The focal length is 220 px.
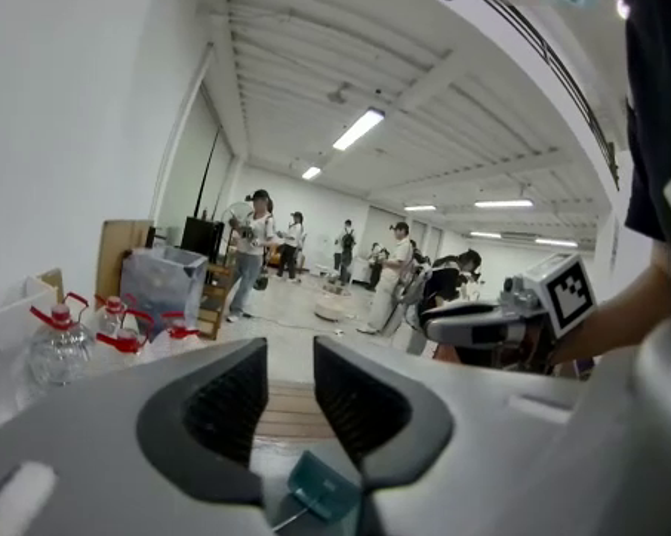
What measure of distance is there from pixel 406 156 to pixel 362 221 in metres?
1.88

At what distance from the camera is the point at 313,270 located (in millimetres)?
4842

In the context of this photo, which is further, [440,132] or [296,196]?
[296,196]

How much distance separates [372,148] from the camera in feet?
11.19

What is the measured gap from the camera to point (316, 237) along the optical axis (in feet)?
15.86

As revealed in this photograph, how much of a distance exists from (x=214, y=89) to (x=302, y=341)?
3.17m

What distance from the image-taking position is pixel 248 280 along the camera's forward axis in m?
2.32

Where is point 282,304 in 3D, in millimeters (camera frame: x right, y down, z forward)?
(-799, 569, 3364)

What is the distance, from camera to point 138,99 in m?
0.72

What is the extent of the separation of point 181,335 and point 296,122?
133.24 inches

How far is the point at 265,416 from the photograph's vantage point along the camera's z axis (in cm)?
110.8

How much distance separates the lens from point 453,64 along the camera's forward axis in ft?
4.05

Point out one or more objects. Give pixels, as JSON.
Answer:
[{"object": "pan", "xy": [322, 490]}]

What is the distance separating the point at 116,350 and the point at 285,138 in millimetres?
4232

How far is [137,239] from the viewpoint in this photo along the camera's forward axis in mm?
1198

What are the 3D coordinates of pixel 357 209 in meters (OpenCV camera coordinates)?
(0.523, -1.305, 4.956)

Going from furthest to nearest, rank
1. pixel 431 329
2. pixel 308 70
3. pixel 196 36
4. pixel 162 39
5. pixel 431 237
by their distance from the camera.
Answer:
pixel 431 237 → pixel 308 70 → pixel 196 36 → pixel 162 39 → pixel 431 329

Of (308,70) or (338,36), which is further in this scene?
(308,70)
